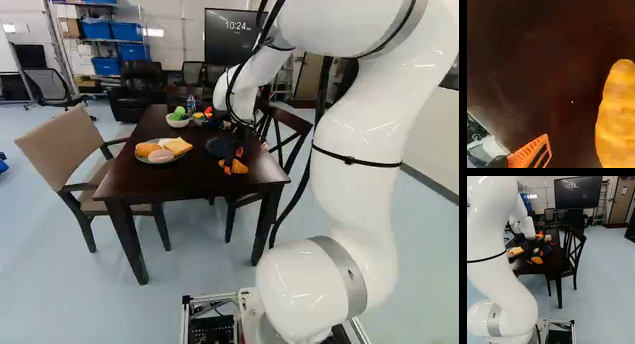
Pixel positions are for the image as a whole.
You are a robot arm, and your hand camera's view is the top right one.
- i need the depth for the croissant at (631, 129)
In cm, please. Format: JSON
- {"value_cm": 14.0}
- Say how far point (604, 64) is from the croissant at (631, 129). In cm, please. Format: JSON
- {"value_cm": 6.8}
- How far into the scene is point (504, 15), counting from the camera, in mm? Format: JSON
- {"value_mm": 191}
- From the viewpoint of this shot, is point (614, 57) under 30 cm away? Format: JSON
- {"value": true}
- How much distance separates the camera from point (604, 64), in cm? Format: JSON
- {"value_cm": 17.6}
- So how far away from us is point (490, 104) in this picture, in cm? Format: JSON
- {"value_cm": 21.7}
